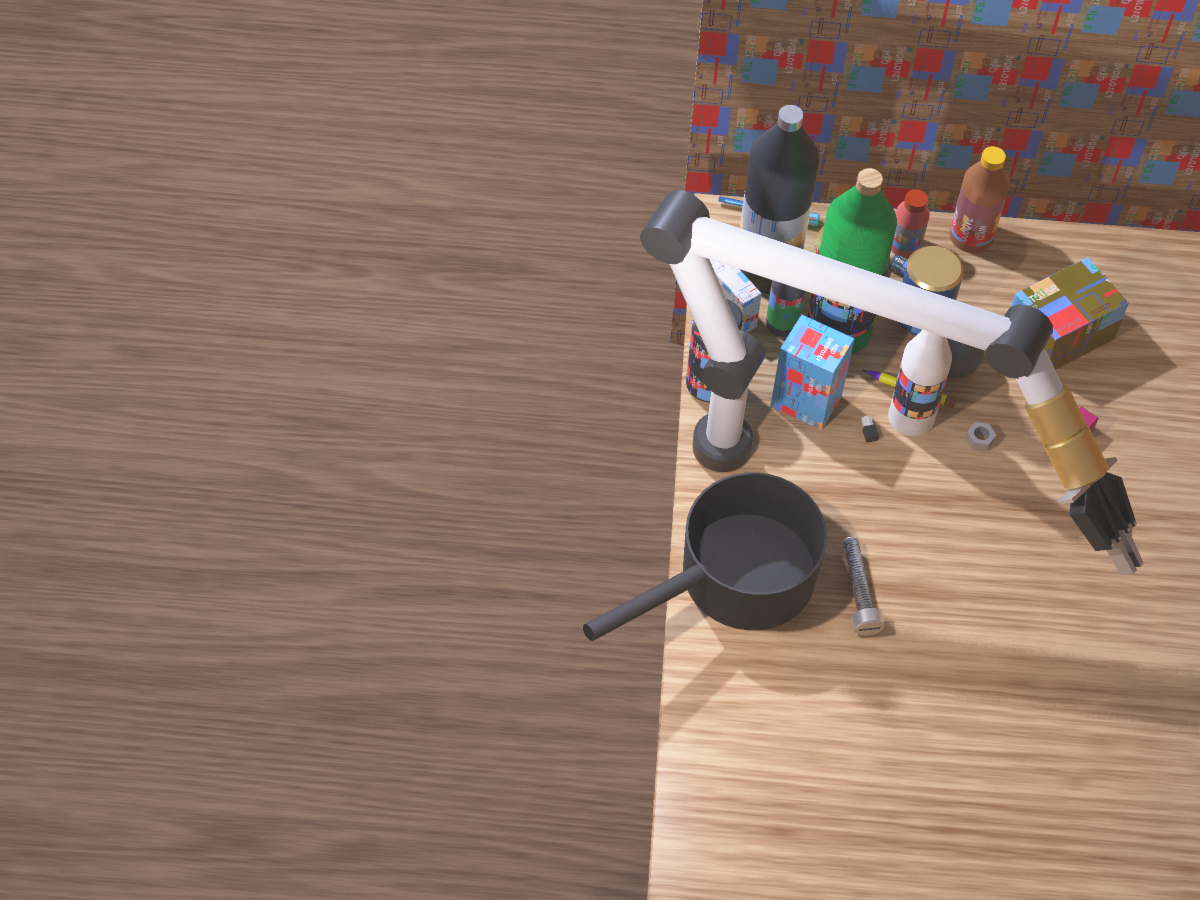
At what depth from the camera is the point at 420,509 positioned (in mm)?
3446

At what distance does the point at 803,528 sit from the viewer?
8.726 feet

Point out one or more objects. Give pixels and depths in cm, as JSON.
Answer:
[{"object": "bottle", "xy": [920, 384], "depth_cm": 267.5}]

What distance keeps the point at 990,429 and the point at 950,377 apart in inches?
3.57

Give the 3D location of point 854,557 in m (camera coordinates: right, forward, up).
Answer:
(0.312, 2.641, -0.132)

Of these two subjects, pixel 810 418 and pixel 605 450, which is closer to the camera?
pixel 810 418

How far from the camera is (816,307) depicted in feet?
9.145

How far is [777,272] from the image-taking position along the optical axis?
2.427 m

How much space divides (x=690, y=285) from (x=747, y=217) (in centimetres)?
34.3

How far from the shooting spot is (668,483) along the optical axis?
11.434 feet

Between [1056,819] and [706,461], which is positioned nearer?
[1056,819]

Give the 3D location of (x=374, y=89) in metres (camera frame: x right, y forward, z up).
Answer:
(-0.411, 3.921, 0.657)

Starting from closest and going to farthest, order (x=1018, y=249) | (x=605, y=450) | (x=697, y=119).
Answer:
(x=1018, y=249) → (x=697, y=119) → (x=605, y=450)

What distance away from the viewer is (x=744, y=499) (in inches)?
105.06

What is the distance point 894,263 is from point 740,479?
455 millimetres

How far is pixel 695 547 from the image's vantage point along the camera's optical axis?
267.0 centimetres

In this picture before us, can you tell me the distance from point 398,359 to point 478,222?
0.320 meters

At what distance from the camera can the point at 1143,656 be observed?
8.564ft
